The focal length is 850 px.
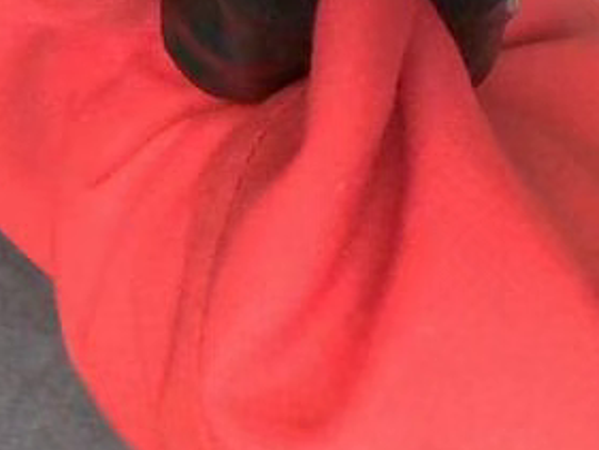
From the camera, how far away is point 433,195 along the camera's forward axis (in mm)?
67

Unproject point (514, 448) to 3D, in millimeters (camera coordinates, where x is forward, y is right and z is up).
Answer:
(70, 17, -18)

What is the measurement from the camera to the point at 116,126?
110mm

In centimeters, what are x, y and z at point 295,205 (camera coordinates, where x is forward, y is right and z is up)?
(6.5, 0.0, 0.2)

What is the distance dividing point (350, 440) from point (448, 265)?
1.6 centimetres

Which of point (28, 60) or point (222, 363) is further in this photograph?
point (28, 60)

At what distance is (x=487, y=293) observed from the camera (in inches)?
2.70

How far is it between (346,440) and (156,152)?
4.8 cm

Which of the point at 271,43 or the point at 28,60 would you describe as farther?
the point at 28,60

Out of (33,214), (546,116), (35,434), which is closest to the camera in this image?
(546,116)

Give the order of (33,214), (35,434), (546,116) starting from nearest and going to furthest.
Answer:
(546,116), (33,214), (35,434)

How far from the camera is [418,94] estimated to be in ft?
0.217

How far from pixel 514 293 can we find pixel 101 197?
6.3cm

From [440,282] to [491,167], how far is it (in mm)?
10

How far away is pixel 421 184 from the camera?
67 mm

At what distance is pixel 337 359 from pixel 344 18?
2.7 cm

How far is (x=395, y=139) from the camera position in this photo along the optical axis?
67mm

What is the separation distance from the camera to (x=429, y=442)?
0.228 ft

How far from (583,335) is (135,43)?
0.062 m

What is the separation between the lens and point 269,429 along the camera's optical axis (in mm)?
71

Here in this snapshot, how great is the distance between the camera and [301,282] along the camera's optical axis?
0.219 feet

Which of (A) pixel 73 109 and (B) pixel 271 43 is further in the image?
(A) pixel 73 109

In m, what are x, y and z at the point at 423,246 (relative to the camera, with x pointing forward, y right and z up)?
(0.067, 0.010, -0.002)
